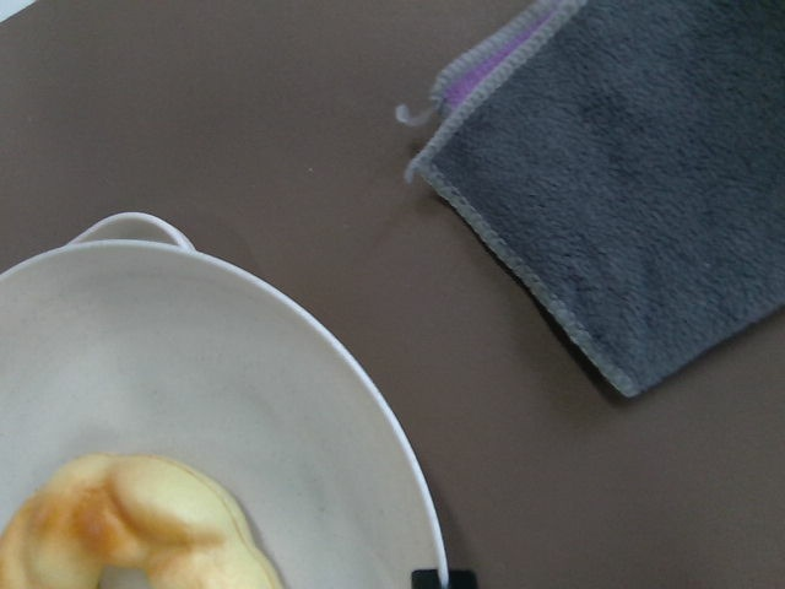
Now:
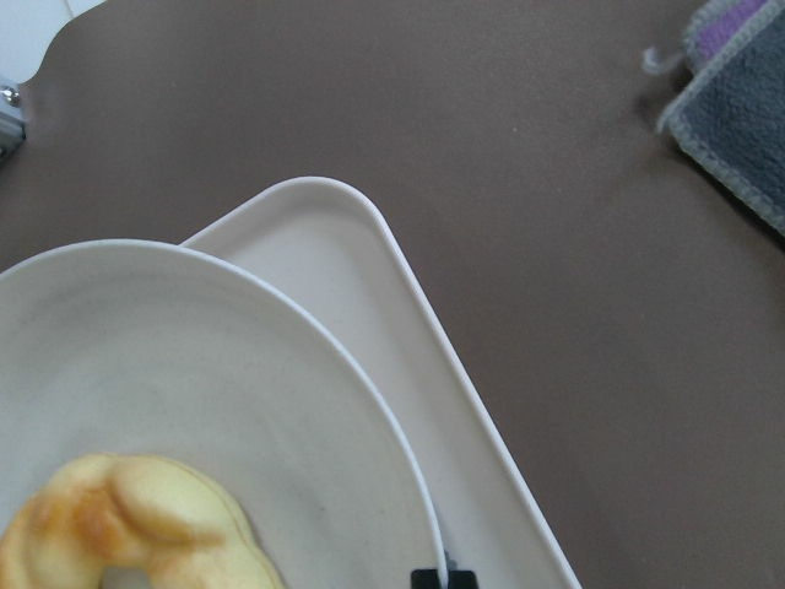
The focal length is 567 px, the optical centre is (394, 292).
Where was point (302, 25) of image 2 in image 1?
[135, 67]
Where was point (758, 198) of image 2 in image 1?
[496, 240]
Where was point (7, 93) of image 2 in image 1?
out of view
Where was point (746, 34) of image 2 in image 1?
[481, 93]
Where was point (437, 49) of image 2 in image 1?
[246, 94]
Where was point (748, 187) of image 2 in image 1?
[489, 230]
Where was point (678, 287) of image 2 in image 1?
[435, 317]
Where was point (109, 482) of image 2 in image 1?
moved
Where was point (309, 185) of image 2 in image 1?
[136, 220]
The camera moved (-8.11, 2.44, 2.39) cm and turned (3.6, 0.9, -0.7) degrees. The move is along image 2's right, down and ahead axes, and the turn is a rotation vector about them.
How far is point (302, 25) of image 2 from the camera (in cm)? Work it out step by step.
In image 1: (135, 67)
Lens distortion: small
With the camera's turn undone = (135, 67) rotated by (-3.6, -0.9, 0.7) degrees = (133, 103)
Shift in x = 133 - 302 = -169 px
Pixels from centre = 133 - 394 = -261 px
Depth = (focal length × move right - pixels from centre × move ahead) / shift = (567 × (-8.11) - (-261) × 2.39) / (-169) = (-4598.37 - (-623.79)) / (-169) = -3974.58 / (-169) = 23.5 cm
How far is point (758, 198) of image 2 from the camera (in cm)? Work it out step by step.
In image 1: (496, 240)
Lens distortion: small
With the camera's turn undone = (496, 240) rotated by (-3.6, -0.9, 0.7) degrees = (487, 277)
Shift in x = 487 - 758 = -271 px
Pixels from centre = 487 - 394 = 93 px
Depth = (focal length × move right - pixels from centre × move ahead) / shift = (567 × (-8.11) - 93 × 2.39) / (-271) = (-4598.37 - 222.27) / (-271) = -4820.64 / (-271) = 17.8 cm
